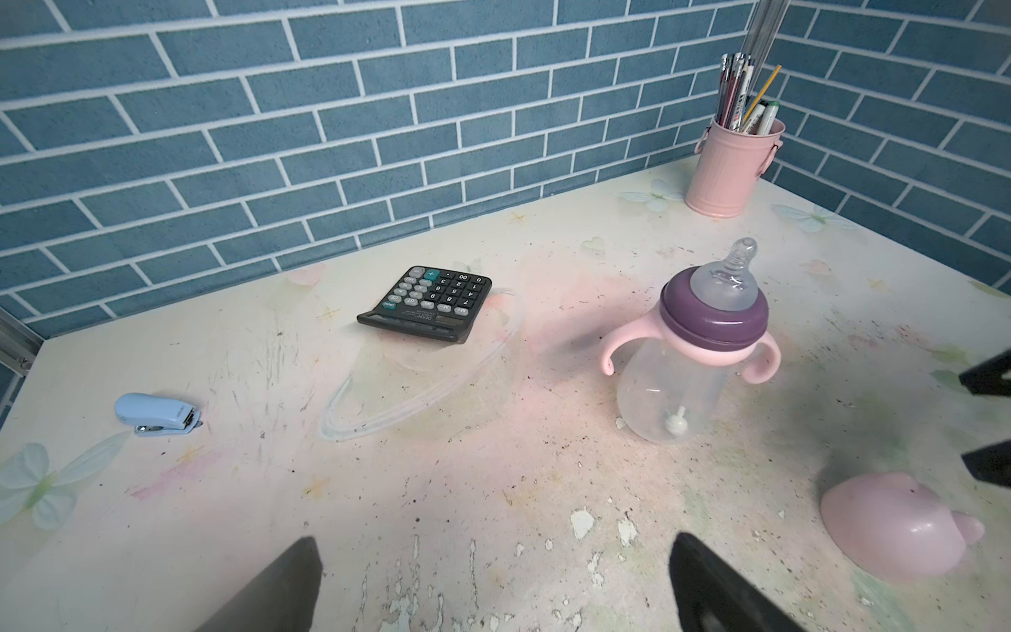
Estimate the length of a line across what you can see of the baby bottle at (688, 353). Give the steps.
Physical size ≈ 14.6 cm
Edge pixels: (619, 408), (763, 294)
Apparent size = √((763 − 619)² + (408 − 294)²) = 184 px
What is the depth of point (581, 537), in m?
0.276
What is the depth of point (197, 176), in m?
0.419
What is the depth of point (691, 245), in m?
0.523
